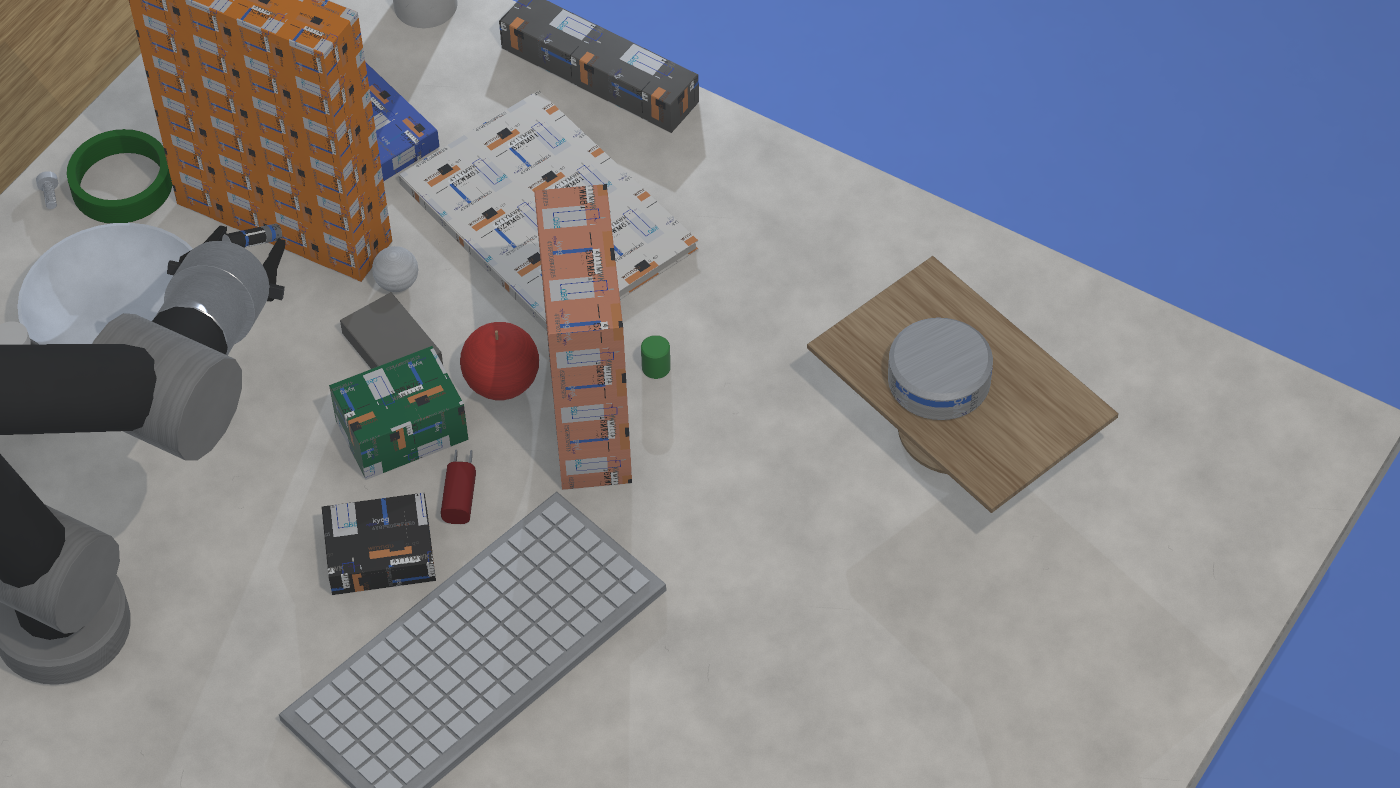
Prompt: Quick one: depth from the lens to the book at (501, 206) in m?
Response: 2.71 m.

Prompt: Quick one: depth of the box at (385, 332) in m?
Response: 2.62 m.

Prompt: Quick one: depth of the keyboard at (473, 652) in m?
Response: 2.43 m.

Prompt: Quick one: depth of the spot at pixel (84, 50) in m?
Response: 3.22 m.

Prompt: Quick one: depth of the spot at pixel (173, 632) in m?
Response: 2.47 m.

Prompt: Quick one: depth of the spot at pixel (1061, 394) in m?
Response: 2.51 m.

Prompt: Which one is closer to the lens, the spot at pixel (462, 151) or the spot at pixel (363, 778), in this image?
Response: The spot at pixel (363, 778).

